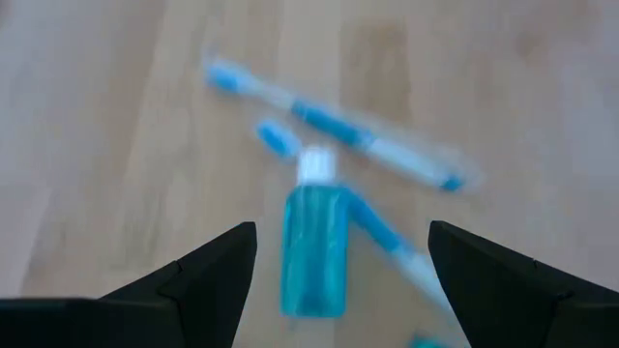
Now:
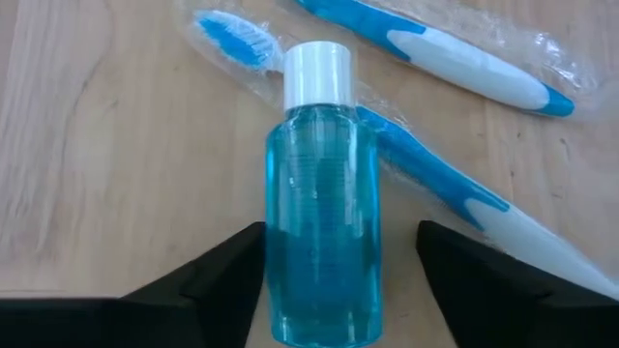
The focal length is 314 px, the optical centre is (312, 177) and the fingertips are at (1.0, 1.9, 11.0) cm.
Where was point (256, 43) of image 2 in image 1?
[286, 143]
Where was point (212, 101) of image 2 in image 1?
[257, 172]
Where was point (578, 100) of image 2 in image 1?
[466, 181]
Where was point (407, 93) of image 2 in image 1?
[366, 175]
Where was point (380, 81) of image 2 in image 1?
[350, 168]
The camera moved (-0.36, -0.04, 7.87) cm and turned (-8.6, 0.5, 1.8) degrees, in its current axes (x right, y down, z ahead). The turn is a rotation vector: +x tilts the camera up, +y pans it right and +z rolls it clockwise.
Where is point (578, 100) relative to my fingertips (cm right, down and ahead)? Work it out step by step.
Same point in image 1: (466, 181)
Lens distortion: small
With the camera's turn undone = (466, 181) rotated by (8.6, -0.5, -1.8) degrees = (464, 129)
Shift in x = 464 - 578 = -114 px
Pixels from centre = 464 - 312 = 152 px
Depth = (focal length * move right - pixels from centre * move ahead) / shift = (314 * (-0.36) - 152 * 7.87) / (-114) = (-113.04 - 1196.24) / (-114) = -1309.28 / (-114) = 11.5 cm
Right of the camera: about 9.9 cm
Down from the camera: about -2.9 cm
From the fingertips = (right, down, depth) - fingertips = (9.9, -2.9, 11.5) - (1.0, 1.9, 11.0) = (8.9, -4.8, 0.5) cm
Between the fingers? no
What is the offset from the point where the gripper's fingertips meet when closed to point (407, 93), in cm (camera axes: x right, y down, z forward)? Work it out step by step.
Same point in image 1: (366, 175)
Lens distortion: small
With the camera's turn undone = (366, 175) rotated by (8.6, -0.5, -1.8) degrees = (363, 126)
Shift in x = 363 - 407 = -44 px
Pixels from centre = 363 - 312 = 51 px
Depth = (focal length * move right - pixels from centre * move ahead) / shift = (314 * (-0.36) - 51 * 7.87) / (-44) = (-113.04 - 401.37) / (-44) = -514.41 / (-44) = 11.7 cm
Right of the camera = (x - centre x) * depth / focal length = (407 - 312) * 11.7 / 314 = 3.5 cm
Down from the camera = (y - centre y) * depth / focal length = (93 - 177) * 11.7 / 314 = -3.1 cm
From the fingertips = (right, down, depth) - fingertips = (3.5, -3.1, 11.7) - (1.0, 1.9, 11.0) = (2.5, -5.0, 0.7) cm
Between the fingers? no
